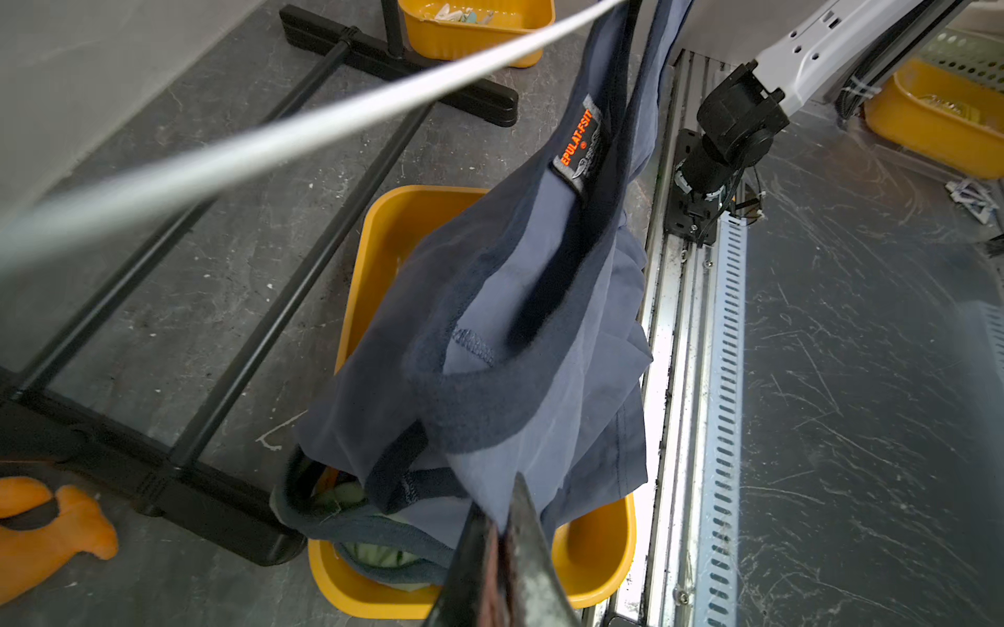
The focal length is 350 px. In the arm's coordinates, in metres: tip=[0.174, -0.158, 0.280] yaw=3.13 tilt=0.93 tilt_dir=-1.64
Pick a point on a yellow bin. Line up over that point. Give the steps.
Yellow bin: at (594, 543)
Spot straight below the gripper: (479, 489)
Error right in the image: about 0.097 m
Error up in the image: about -0.040 m
Image right, in the arm's axes = (cos(yaw), sin(yaw)) = (cos(3.13), sin(3.13)) = (-1.000, 0.012)
Image up, in the arm's axes = (-sin(yaw), cos(yaw)) = (-0.012, -1.000)
Move = error right * image right + error up * image up = 0.097 * (-1.000, 0.012) + (-0.040) * (-0.012, -1.000) = (-0.097, 0.041) m
Goal = tip + move = (0.174, -0.158) + (-0.097, 0.041) = (0.077, -0.117) m
Distance to move = sqrt((-0.097)^2 + 0.041^2) = 0.105 m
Already lined up (within 0.02 m)? 0.105 >= 0.02, so no
